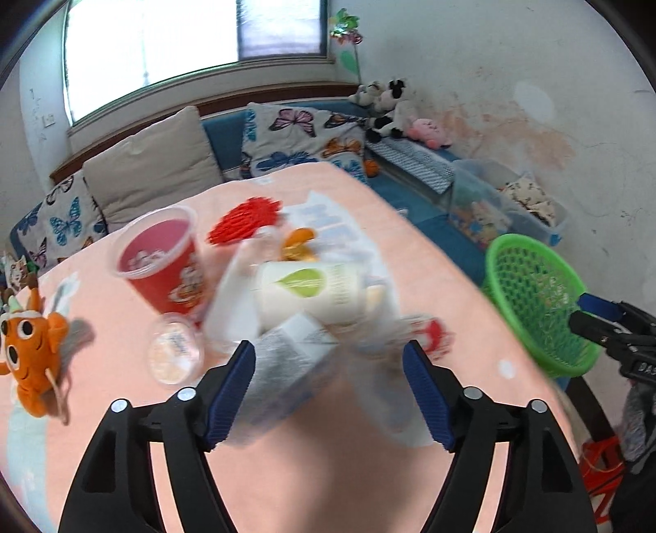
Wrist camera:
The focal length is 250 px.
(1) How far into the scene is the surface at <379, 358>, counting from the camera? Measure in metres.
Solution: About 0.224 m from the camera.
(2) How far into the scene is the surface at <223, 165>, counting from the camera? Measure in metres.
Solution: About 1.007 m from the camera.
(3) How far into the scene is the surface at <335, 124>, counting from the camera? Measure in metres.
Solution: About 1.040 m from the camera.
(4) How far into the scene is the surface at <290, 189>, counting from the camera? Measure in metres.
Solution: About 0.443 m from the camera.
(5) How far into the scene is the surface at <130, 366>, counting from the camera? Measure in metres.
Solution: About 0.203 m from the camera.
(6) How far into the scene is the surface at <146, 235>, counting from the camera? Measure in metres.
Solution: About 0.201 m from the camera.
